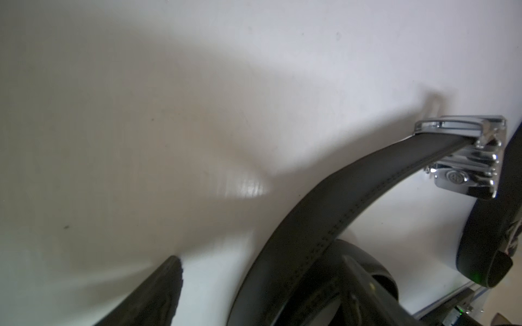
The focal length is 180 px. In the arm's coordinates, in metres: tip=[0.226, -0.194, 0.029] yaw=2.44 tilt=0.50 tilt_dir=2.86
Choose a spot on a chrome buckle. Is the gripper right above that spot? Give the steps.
Chrome buckle: pixel (461, 178)
Spot straight below the gripper: (246, 242)
Offset right in the picture ~ 0.174 m
Offset up in the picture ~ 0.022 m
Picture right, in the arm's axes = (cos(yaw), sin(yaw)) = (cos(2.44), sin(2.44)) = (-0.764, 0.645)
Picture up, in the arm's axes = (-sin(yaw), cos(yaw)) = (-0.645, -0.764)
Move = offset right * picture right + offset up * picture up = 0.174 * (-0.764, 0.645) + 0.022 * (-0.645, -0.764) = (-0.147, 0.095) m
New position = tip + move = (0.226, -0.194) + (-0.147, 0.095) = (0.079, -0.099) m
Distance to move = sqrt((-0.147)**2 + 0.095**2) = 0.175 m
Lined up (within 0.02 m)? 0.175 >= 0.02, so no
